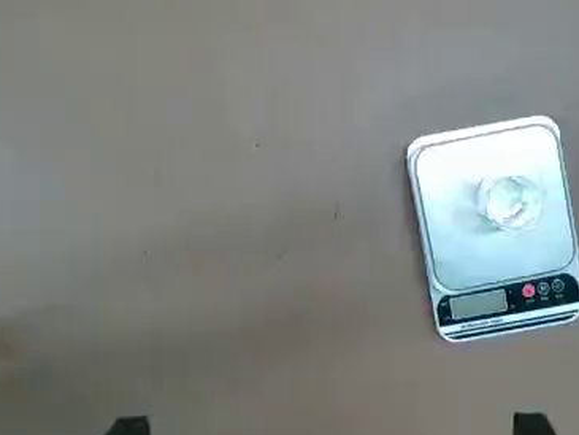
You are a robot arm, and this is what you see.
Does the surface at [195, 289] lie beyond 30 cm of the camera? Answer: Yes.
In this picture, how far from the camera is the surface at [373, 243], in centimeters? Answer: Relative to the camera, the surface at [373, 243] sits at a depth of 61 cm.
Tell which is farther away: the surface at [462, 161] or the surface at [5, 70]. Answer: Between the surface at [462, 161] and the surface at [5, 70], the more distant from the lens is the surface at [5, 70].
